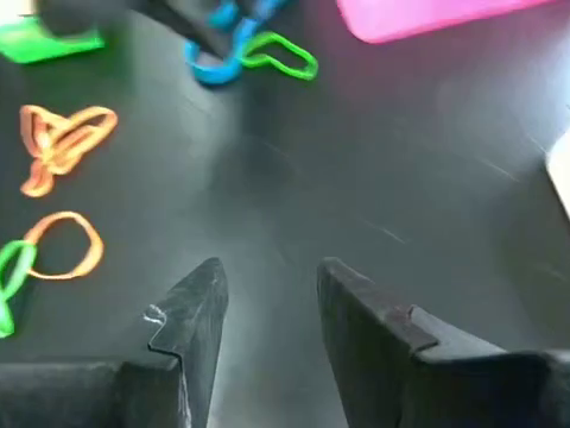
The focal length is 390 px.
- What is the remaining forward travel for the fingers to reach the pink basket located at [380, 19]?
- 287 mm
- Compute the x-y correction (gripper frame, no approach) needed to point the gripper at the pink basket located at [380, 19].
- 115 mm to the right, 95 mm up
